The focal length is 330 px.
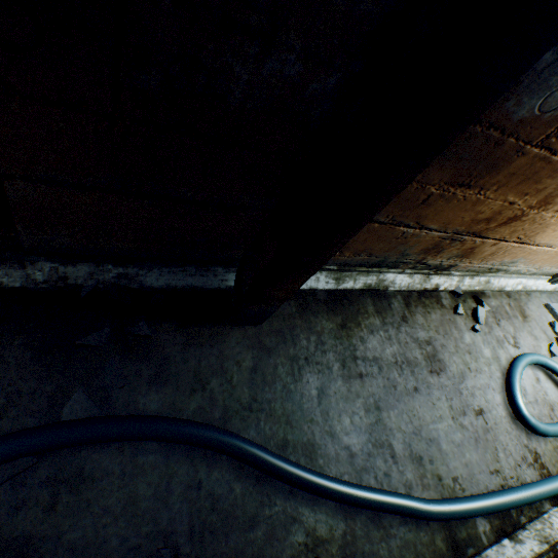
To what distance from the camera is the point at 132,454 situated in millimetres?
1339

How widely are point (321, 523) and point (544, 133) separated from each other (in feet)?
6.41

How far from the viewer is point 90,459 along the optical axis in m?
1.28

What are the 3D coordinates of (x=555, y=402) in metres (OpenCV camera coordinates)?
(2.23, 0.99, 2.70)

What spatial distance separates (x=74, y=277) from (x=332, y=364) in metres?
1.41

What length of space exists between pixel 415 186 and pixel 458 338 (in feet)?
5.14

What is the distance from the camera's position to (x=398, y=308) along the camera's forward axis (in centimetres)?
243

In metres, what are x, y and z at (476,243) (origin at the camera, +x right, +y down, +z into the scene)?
(1.35, -0.25, 2.25)

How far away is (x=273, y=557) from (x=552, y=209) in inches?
94.8

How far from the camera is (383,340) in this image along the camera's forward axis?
7.27 ft

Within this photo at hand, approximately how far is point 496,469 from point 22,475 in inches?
98.3

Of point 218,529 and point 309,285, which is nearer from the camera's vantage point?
point 218,529

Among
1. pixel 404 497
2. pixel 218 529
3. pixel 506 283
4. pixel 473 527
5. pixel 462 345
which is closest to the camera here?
pixel 218 529

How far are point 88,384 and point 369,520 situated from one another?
4.71 ft

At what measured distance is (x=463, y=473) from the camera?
1985mm

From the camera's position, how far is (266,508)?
4.78 feet

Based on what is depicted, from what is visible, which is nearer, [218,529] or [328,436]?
[218,529]

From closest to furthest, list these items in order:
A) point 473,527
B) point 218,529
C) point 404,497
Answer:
point 218,529, point 404,497, point 473,527

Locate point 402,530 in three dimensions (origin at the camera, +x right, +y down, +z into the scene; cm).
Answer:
(61, 123, 167)

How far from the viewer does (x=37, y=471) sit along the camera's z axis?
3.93 feet

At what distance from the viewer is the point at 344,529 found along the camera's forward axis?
155 centimetres

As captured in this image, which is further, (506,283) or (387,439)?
(506,283)

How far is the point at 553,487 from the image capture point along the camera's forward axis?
6.77ft
